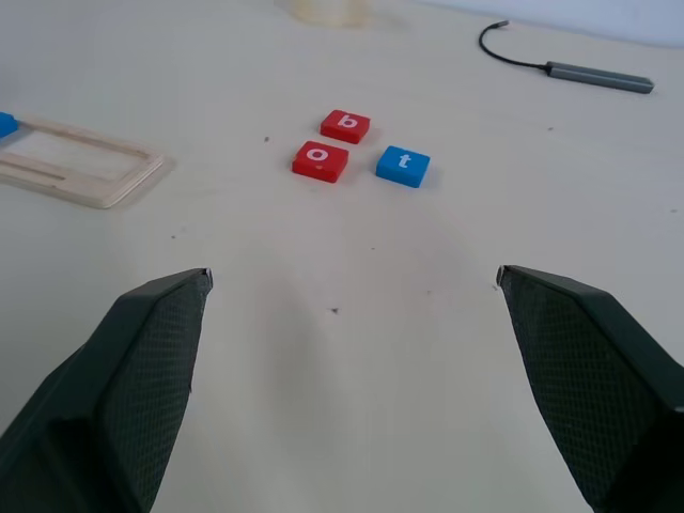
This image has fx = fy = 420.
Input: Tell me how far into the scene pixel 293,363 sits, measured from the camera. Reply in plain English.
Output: It's roughly 17.3 centimetres from the lens.
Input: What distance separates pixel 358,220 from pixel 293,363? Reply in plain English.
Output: roughly 10.8 centimetres
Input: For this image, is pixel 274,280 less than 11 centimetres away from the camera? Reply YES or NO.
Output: NO
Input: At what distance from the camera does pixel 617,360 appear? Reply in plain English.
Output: The camera is 6.3 centimetres from pixel 617,360.
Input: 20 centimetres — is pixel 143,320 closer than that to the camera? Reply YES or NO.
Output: YES
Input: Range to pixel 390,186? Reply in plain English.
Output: I'd estimate 28.1 centimetres.
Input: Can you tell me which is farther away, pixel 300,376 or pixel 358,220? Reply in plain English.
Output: Pixel 358,220 is deeper.
